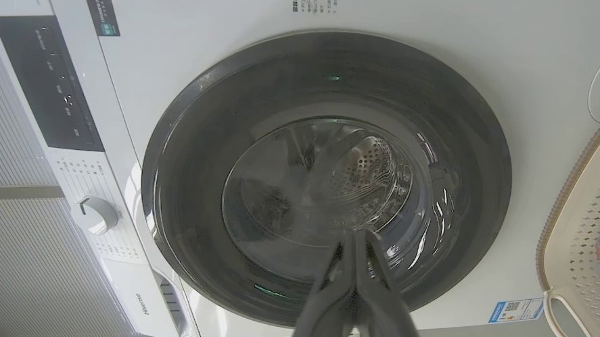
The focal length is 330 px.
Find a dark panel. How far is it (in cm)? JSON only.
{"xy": [49, 85], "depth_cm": 34.4}
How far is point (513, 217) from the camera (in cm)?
48.9
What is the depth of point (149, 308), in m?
0.537
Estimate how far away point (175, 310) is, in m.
0.543
